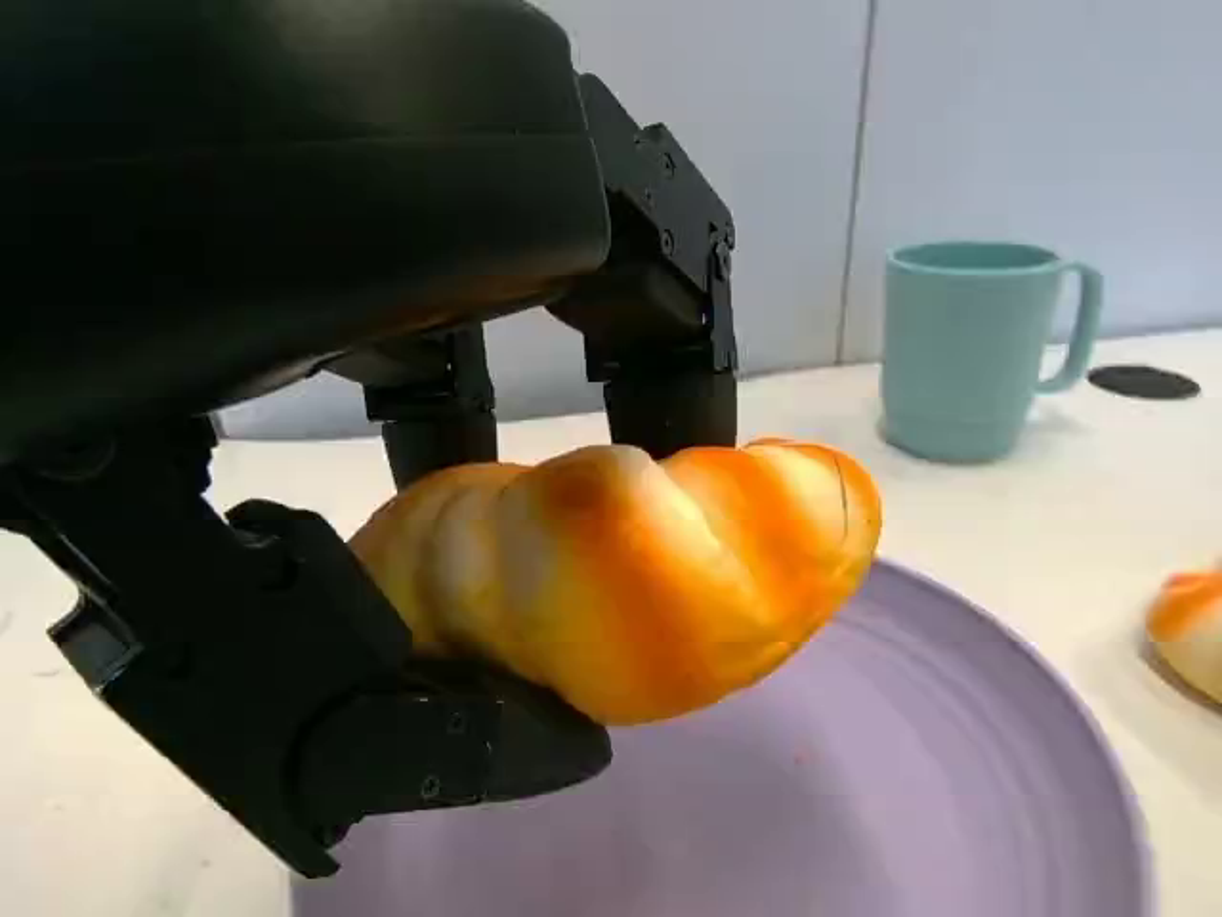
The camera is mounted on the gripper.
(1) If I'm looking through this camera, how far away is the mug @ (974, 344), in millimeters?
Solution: ~279 millimeters.
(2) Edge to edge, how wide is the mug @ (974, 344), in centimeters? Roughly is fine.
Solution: ~8 centimeters.
